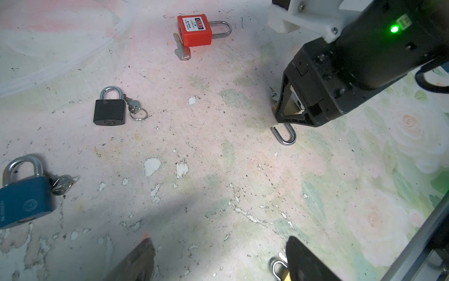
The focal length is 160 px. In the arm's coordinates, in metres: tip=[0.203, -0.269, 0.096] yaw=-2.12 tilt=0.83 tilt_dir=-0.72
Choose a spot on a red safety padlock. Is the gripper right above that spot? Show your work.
Red safety padlock: pixel (194, 30)
Where the gripper would land: (202, 231)
Offset right in the image ≈ -0.022 m
Offset up in the image ≈ 0.261 m
Image right, in the arm's axes = (cos(yaw), sin(yaw)) = (cos(-2.12), sin(-2.12)) = (-0.522, -0.853)
Image up, in the arm's axes = (-sin(yaw), cos(yaw)) = (0.853, -0.522)
Move = offset right · image right + offset up · image up = -0.022 · (-0.522, -0.853) + 0.261 · (0.853, -0.522) = (0.234, -0.117) m
Target = tip + move = (0.203, -0.269) + (0.234, -0.117) = (0.437, -0.386) m
Distance to move = √(0.234² + (-0.117)²) = 0.262 m
Lined up (within 0.02 m)? 0.262 ≥ 0.02, so no
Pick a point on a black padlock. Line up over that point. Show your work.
Black padlock: pixel (110, 112)
Where the gripper would land: (202, 231)
Offset right in the image ≈ -0.115 m
Offset up in the image ≈ 0.125 m
Image right, in the arm's axes = (cos(yaw), sin(yaw)) = (cos(-2.12), sin(-2.12)) = (-0.522, -0.853)
Image up, in the arm's axes = (-sin(yaw), cos(yaw)) = (0.853, -0.522)
Move = offset right · image right + offset up · image up = -0.115 · (-0.522, -0.853) + 0.125 · (0.853, -0.522) = (0.167, 0.033) m
Target = tip + move = (0.203, -0.269) + (0.167, 0.033) = (0.370, -0.236) m
Distance to move = √(0.167² + 0.033²) = 0.170 m
Already lined up (within 0.02 m)? 0.170 ≥ 0.02, so no
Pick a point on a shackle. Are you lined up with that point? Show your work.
Shackle: pixel (285, 136)
Where the gripper would land: (202, 231)
Offset right in the image ≈ 0.117 m
Offset up in the image ≈ 0.116 m
Image right, in the arm's axes = (cos(yaw), sin(yaw)) = (cos(-2.12), sin(-2.12)) = (-0.522, -0.853)
Image up, in the arm's axes = (-sin(yaw), cos(yaw)) = (0.853, -0.522)
Move = offset right · image right + offset up · image up = 0.117 · (-0.522, -0.853) + 0.116 · (0.853, -0.522) = (0.038, -0.160) m
Target = tip + move = (0.203, -0.269) + (0.038, -0.160) = (0.241, -0.429) m
Distance to move = √(0.038² + (-0.160)²) = 0.164 m
Lined up (within 0.02 m)? 0.164 ≥ 0.02, so no
